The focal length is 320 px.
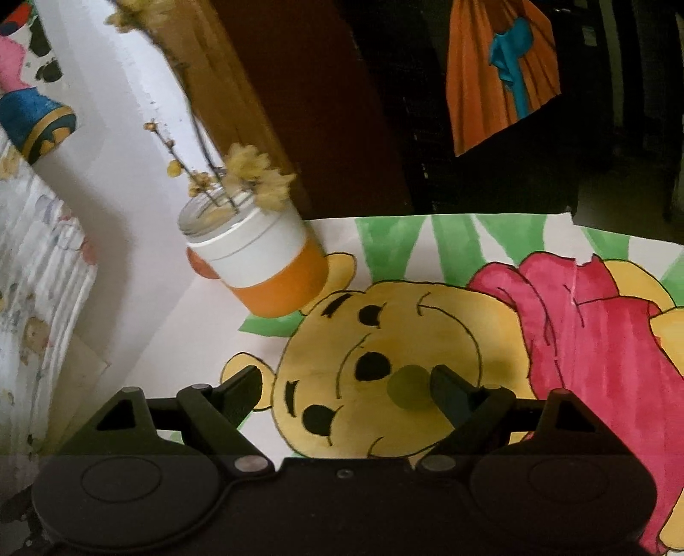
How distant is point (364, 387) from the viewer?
0.614ft

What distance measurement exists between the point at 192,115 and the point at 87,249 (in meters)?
0.16

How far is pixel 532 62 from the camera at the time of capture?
20.36 inches

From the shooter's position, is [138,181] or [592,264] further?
[138,181]

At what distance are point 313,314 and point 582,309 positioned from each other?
0.19m

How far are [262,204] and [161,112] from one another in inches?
10.75

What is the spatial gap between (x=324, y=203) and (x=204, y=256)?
6.80 inches

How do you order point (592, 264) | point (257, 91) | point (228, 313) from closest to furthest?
point (592, 264), point (257, 91), point (228, 313)

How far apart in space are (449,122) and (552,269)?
1.343 ft

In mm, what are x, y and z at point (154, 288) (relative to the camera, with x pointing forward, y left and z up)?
(309, 213, 7)

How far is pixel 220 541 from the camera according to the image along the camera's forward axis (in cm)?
3.5

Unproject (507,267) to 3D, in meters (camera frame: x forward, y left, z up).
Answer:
(0.193, -0.107, 0.019)

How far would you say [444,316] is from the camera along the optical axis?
7.67 inches

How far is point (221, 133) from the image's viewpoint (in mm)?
264

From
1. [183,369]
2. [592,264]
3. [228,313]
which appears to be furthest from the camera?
[228,313]

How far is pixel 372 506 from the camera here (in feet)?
0.15

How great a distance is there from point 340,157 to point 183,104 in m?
0.19

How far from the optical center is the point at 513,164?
2.055ft

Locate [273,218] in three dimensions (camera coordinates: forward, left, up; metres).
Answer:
(0.200, 0.047, 0.050)

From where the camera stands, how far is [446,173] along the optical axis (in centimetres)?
51.4

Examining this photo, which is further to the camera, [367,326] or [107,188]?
[107,188]

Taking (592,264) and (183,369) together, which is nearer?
(592,264)

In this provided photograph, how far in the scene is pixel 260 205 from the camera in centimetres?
12.9
